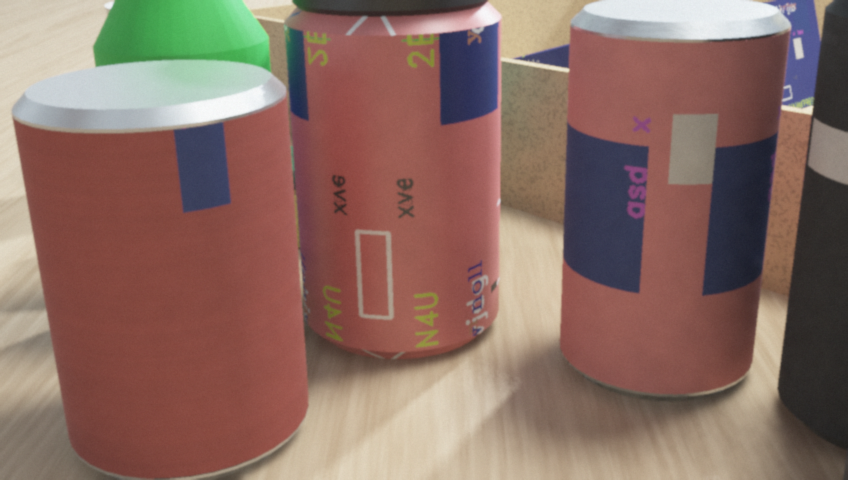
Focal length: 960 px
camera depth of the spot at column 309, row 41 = 31 centimeters.
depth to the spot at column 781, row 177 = 38 centimeters.
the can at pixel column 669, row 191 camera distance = 29 centimeters.
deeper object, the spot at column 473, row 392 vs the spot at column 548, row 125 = The spot at column 548, row 125.
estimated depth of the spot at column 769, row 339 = 35 centimeters.
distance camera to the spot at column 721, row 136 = 28 centimeters.
